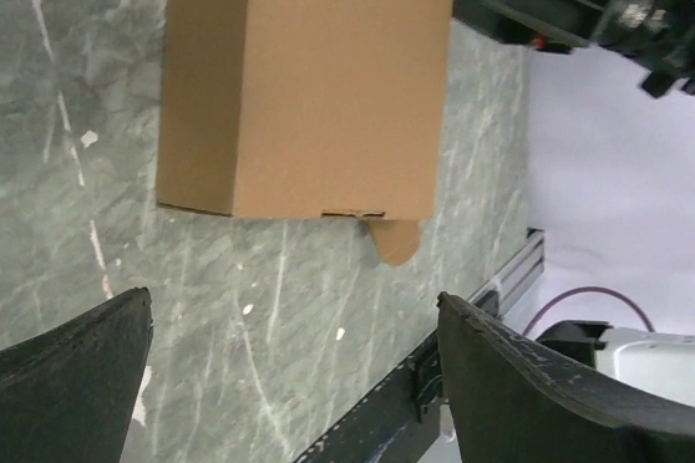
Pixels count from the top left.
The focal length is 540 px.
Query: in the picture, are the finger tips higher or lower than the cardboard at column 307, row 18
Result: lower
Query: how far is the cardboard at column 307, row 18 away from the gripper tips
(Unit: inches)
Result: 6.3
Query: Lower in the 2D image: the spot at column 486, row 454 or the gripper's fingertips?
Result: the spot at column 486, row 454
